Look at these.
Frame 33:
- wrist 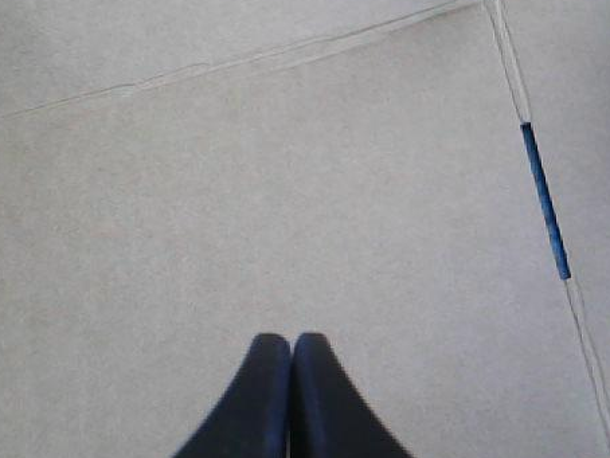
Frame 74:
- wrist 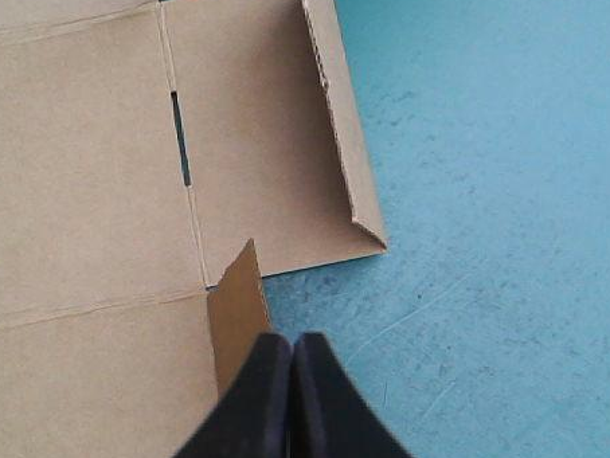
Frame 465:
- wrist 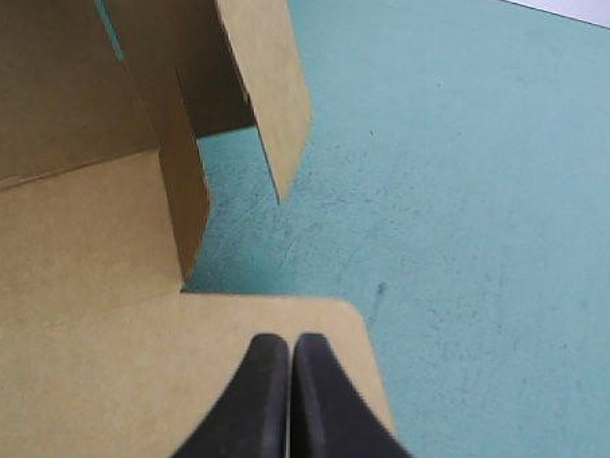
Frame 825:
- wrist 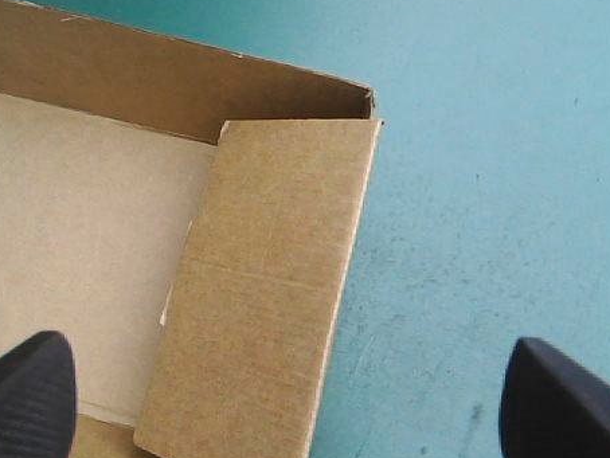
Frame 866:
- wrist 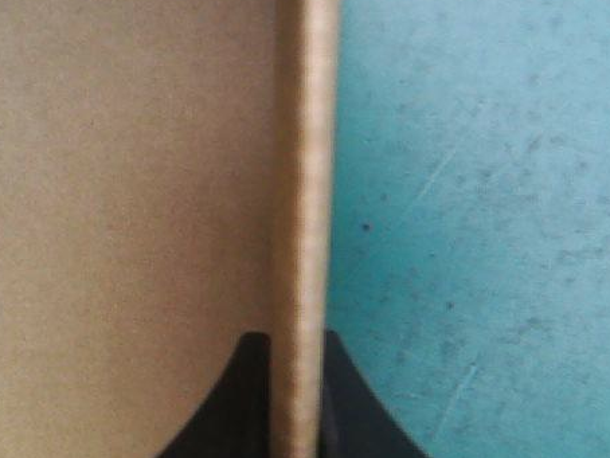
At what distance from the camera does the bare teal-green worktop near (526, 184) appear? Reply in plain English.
17.7 centimetres, roughly.
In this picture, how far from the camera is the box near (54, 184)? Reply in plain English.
It's 16.7 centimetres away.
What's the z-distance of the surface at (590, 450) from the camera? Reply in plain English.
18.9 centimetres from the camera.
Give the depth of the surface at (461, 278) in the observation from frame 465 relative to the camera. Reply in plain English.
Maybe 49.7 centimetres.
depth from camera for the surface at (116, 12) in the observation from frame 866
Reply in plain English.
I'd estimate 15.8 centimetres.
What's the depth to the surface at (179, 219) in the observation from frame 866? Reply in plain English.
Its depth is about 16.8 centimetres.
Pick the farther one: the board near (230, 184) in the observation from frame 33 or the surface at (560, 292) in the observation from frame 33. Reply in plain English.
The board near (230, 184) in the observation from frame 33 is deeper.
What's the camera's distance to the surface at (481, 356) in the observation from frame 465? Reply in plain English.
About 46.8 centimetres.
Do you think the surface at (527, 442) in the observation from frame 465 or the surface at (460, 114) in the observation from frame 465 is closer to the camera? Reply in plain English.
The surface at (527, 442) in the observation from frame 465, it seems.
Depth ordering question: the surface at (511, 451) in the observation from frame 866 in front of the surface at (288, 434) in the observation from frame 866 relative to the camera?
no
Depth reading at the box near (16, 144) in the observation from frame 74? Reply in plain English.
The box near (16, 144) in the observation from frame 74 sits about 38.6 centimetres away.
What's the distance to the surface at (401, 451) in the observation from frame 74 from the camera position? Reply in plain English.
Approximately 8.3 centimetres.
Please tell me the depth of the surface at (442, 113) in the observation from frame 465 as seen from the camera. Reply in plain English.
58.1 centimetres from the camera.
